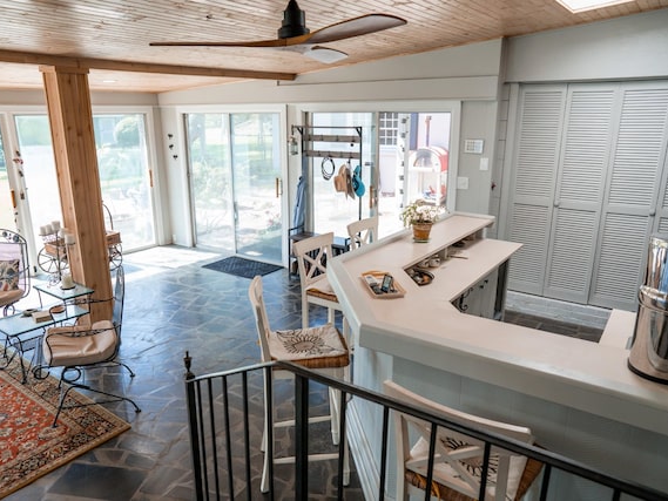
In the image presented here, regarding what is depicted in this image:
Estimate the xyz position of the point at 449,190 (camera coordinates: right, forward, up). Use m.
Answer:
(1.25, 5.51, 0.65)

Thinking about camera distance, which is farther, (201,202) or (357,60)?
(201,202)

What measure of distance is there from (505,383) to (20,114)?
6.89 meters

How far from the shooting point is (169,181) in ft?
27.1

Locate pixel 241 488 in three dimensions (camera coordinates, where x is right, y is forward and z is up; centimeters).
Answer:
(-54, 290, -139)

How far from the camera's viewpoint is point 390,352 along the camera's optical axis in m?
2.13

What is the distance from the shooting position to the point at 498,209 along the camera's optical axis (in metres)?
5.49

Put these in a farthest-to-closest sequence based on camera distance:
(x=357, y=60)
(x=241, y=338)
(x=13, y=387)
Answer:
(x=357, y=60)
(x=241, y=338)
(x=13, y=387)

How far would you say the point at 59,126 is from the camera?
434 centimetres

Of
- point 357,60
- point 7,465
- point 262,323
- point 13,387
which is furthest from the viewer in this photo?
point 357,60

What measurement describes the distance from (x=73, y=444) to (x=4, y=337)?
7.41 ft

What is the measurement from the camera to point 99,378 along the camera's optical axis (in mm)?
4092

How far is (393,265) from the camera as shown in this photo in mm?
3185

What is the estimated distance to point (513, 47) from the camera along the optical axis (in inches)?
197

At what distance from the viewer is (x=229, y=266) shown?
7165 millimetres

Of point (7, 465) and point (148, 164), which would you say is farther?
point (148, 164)

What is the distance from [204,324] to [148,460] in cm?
208

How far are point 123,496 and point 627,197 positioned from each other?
191 inches

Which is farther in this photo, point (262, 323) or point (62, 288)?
point (62, 288)

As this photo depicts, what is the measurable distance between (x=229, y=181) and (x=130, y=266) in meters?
1.91

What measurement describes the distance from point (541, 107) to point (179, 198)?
5627 millimetres

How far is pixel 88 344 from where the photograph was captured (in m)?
3.70

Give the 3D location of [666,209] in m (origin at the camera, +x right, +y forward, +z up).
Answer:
(3.03, 4.66, 0.38)
